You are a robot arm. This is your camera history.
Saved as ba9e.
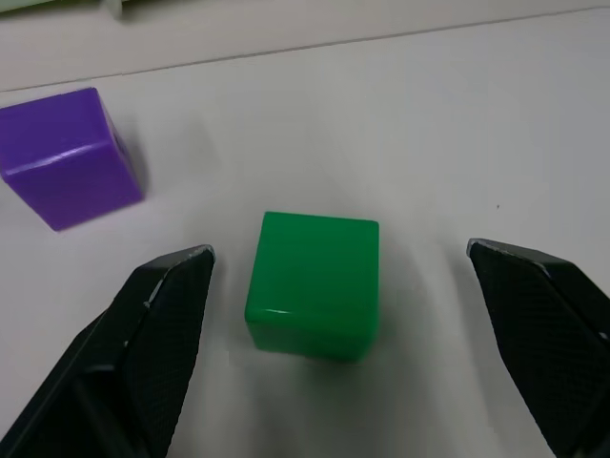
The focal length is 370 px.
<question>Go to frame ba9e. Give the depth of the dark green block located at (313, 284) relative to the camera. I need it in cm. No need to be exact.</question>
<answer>8 cm</answer>
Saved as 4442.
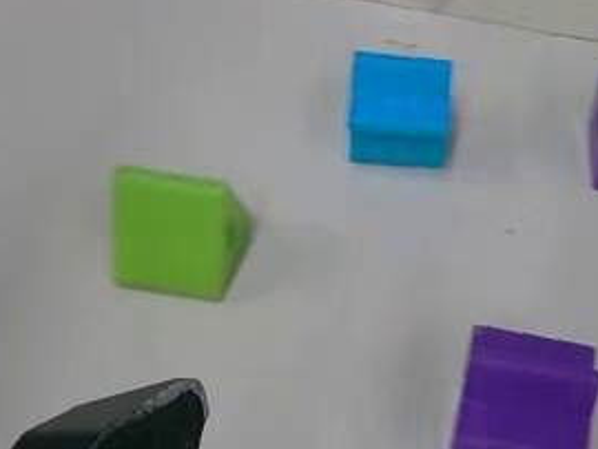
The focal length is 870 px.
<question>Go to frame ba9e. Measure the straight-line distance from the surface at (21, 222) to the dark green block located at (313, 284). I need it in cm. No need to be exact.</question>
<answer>10 cm</answer>
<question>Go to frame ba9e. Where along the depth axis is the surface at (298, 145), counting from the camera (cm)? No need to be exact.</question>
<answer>14 cm</answer>
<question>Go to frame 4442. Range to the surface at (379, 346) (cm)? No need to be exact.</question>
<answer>22 cm</answer>
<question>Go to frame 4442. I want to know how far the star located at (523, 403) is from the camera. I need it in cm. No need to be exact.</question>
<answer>18 cm</answer>
